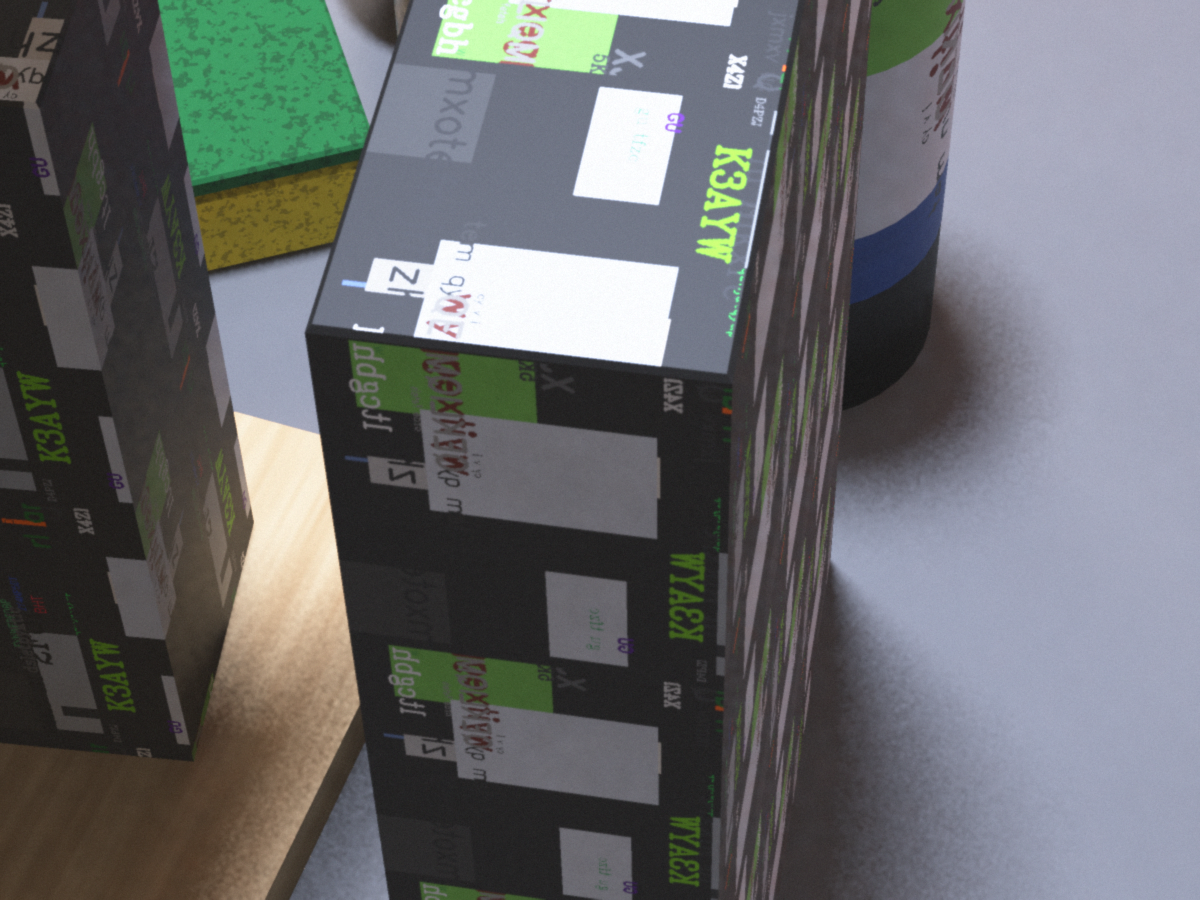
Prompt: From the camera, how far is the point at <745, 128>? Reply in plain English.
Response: 35.3cm from the camera.

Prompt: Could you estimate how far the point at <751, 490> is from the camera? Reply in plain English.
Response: Depth: 38.2cm.

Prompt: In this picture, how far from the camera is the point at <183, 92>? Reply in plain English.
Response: I'd estimate 74.2cm.

